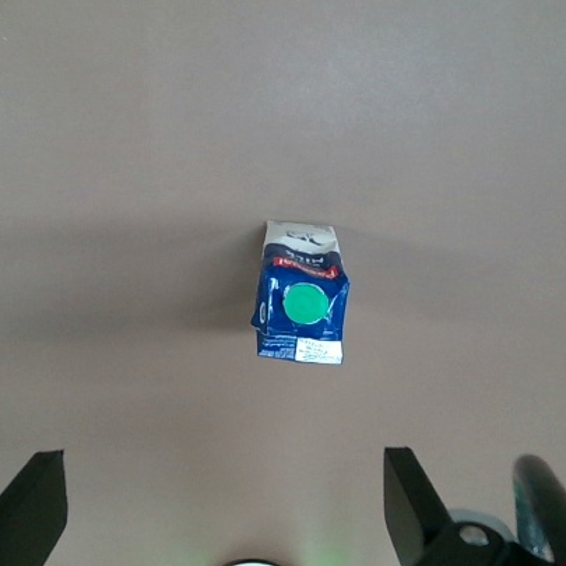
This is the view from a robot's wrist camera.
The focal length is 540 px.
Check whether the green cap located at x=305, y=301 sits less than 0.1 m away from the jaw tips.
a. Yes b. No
b
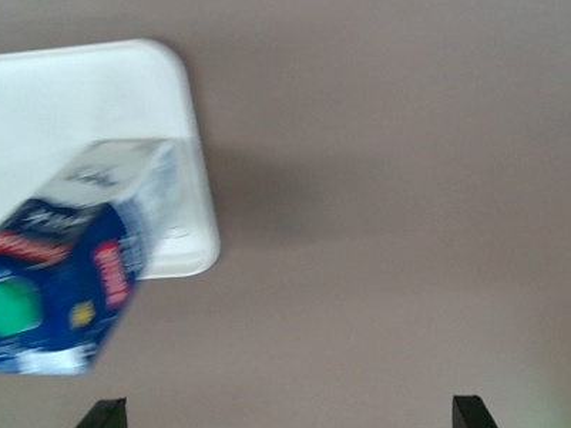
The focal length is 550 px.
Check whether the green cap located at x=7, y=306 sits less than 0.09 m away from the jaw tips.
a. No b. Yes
a
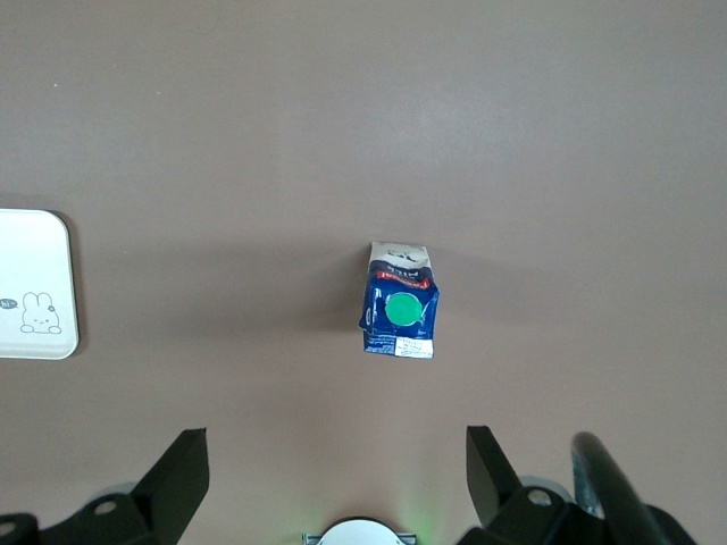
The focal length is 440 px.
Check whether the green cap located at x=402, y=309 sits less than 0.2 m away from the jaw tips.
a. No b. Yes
a
